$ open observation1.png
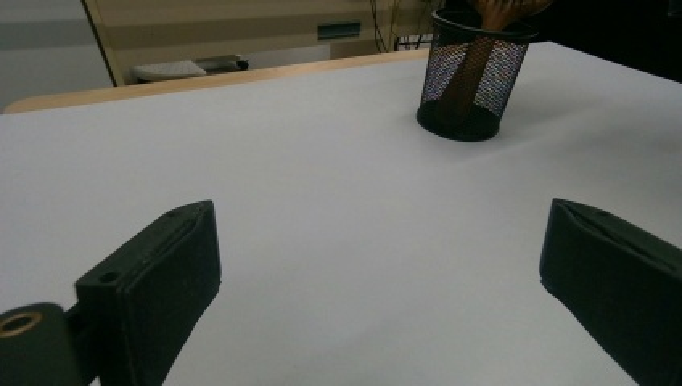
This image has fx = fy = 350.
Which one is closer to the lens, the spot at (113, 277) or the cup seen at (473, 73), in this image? Going with the spot at (113, 277).
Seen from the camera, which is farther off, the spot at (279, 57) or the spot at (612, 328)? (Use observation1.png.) My answer is the spot at (279, 57).
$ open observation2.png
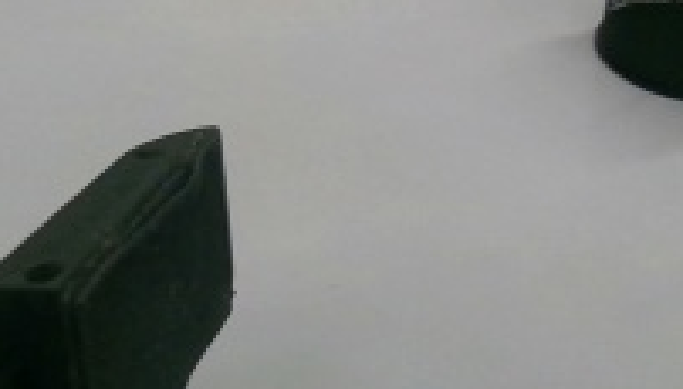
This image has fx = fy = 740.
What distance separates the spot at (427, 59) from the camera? Somewhere near 32.6 cm.
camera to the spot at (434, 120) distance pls Maybe 29.1 cm.
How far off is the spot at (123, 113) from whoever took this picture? The camera is 29.9 cm from the spot at (123, 113).
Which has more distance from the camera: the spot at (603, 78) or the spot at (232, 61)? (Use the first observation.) The spot at (232, 61) is the farther one.
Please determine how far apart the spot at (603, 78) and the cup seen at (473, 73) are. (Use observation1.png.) It's about 32.8 cm.
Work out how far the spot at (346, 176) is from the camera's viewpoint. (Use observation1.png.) I'd estimate 27.6 cm.
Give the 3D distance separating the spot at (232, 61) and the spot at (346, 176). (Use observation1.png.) They're about 196.7 cm apart.
